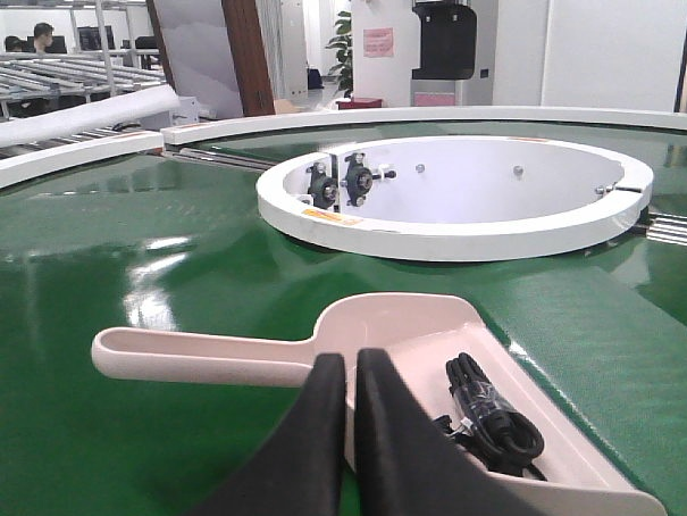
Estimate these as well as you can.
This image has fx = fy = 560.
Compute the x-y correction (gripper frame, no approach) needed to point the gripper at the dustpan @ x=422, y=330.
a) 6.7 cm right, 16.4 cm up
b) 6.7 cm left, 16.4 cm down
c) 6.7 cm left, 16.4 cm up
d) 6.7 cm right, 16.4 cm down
d
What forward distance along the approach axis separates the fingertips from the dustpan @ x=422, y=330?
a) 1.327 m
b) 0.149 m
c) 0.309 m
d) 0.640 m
c
